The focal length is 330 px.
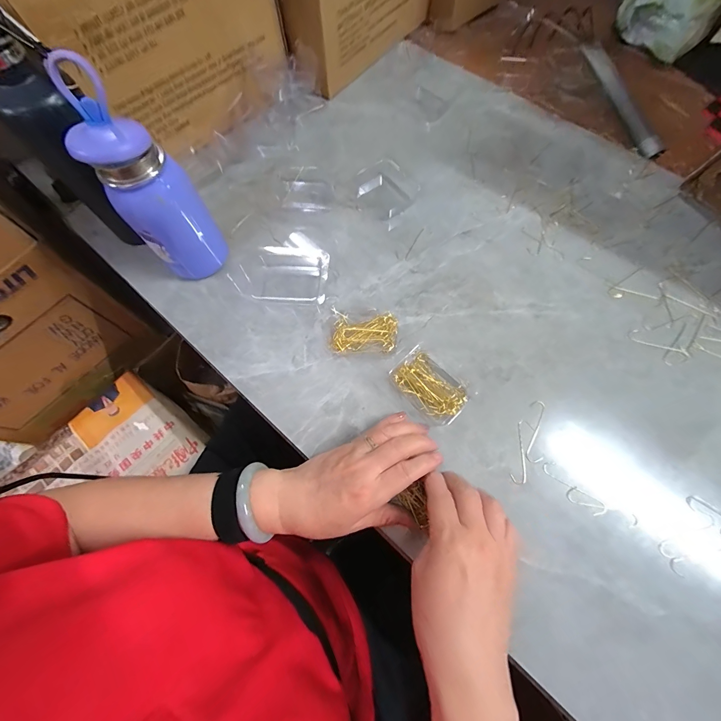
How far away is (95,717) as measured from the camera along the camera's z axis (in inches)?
6.16

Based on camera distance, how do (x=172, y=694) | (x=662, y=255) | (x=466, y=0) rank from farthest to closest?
(x=466, y=0) → (x=662, y=255) → (x=172, y=694)

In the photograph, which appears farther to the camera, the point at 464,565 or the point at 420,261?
the point at 420,261

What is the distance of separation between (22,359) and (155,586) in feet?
1.80

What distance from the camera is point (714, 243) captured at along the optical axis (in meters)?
0.41

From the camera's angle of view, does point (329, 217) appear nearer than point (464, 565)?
No

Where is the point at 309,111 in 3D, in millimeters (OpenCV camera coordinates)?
(-83, -401, 533)

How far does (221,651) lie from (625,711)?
12.27 inches

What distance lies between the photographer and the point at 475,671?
21.5 cm

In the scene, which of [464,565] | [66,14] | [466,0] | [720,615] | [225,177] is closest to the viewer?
[464,565]

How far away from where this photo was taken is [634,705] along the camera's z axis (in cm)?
25.9

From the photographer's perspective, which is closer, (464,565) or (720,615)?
(464,565)

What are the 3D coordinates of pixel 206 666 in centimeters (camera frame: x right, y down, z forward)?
(-9.0, 18.0, 19.4)

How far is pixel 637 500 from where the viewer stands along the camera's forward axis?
1.004 ft

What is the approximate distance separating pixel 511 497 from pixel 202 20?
0.65 meters

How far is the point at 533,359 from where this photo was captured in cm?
36.2

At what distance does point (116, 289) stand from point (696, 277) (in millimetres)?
1334

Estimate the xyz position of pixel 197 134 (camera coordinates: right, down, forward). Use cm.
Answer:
(-23.8, -33.1, 48.3)

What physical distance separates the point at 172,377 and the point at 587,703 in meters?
0.86

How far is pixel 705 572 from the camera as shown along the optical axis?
0.937 feet

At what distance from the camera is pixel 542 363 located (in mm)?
360

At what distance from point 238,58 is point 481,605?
675 mm

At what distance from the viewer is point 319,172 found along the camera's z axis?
1.495 ft
